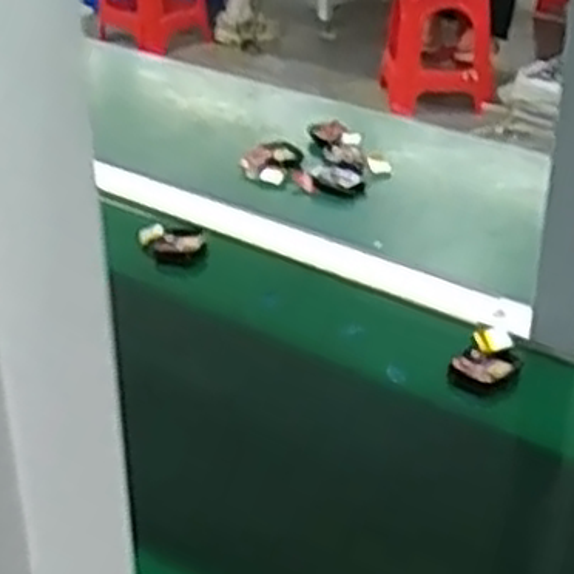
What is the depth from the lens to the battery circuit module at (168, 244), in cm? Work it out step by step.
Edge pixels: (137, 241), (206, 248)
Real span across the view ≈ 5.5 cm
Apparent span = √((206 - 137)² + (248 - 241)²) = 69 px
Focal length ≈ 1050 px
Depth = focal length × real span / apparent span = 1050 × 5.5 / 69 = 83.7 cm
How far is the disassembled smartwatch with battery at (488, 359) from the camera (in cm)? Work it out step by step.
Edge pixels: (448, 364), (520, 364)
Real span across the view ≈ 4.8 cm
Apparent span = 520 - 448 = 72 px
Depth = focal length × real span / apparent span = 1050 × 4.8 / 72 = 70.0 cm
